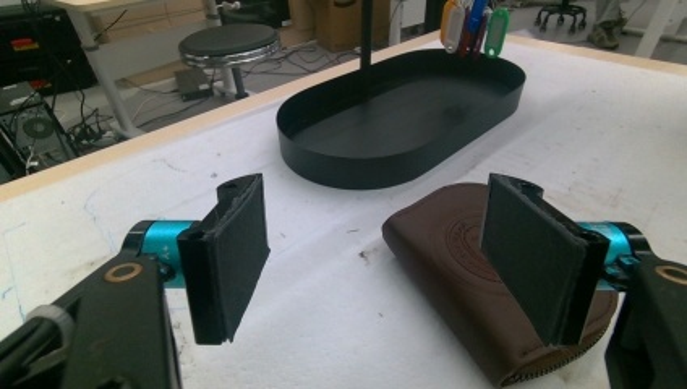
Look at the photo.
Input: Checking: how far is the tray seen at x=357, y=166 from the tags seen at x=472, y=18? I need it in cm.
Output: 23.0 cm
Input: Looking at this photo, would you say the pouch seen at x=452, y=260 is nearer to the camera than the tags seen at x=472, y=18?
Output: Yep
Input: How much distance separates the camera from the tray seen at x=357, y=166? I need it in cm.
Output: 26.6 cm
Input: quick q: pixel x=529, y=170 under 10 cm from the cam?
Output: Nope
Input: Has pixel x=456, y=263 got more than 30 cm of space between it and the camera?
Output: Nope
